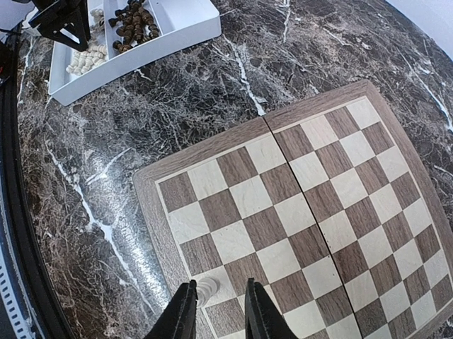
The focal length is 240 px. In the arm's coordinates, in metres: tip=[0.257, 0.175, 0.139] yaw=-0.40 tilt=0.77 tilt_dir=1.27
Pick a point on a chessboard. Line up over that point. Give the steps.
Chessboard: at (310, 200)
Where the gripper would land: (233, 270)
Error right in the image ≈ 0.069 m
Error up in the image ≈ 0.057 m
Image right, in the arm's axes = (cos(yaw), sin(yaw)) = (cos(-0.40), sin(-0.40)) = (0.921, -0.389)
Image up, in the arm's axes = (-sin(yaw), cos(yaw)) = (0.389, 0.921)
Move = error right · image right + error up · image up = 0.069 · (0.921, -0.389) + 0.057 · (0.389, 0.921) = (0.086, 0.026) m
Target = tip + move = (0.257, 0.175) + (0.086, 0.026) = (0.343, 0.201) m
Length of the move = √(0.086² + 0.026²) = 0.090 m
Lined up before the move (within 0.02 m)? 0.090 ≥ 0.02, so no
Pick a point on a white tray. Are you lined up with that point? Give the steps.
White tray: at (180, 14)
Where the gripper would land: (233, 270)
Error right in the image ≈ -0.077 m
Error up in the image ≈ 0.365 m
Image right, in the arm's axes = (cos(yaw), sin(yaw)) = (cos(-0.40), sin(-0.40)) = (0.921, -0.389)
Image up, in the arm's axes = (-sin(yaw), cos(yaw)) = (0.389, 0.921)
Move = error right · image right + error up · image up = -0.077 · (0.921, -0.389) + 0.365 · (0.389, 0.921) = (0.071, 0.366) m
Target = tip + move = (0.257, 0.175) + (0.071, 0.366) = (0.328, 0.541) m
Length of the move = √(0.071² + 0.366²) = 0.373 m
Lined up (within 0.02 m)? 0.373 ≥ 0.02, so no
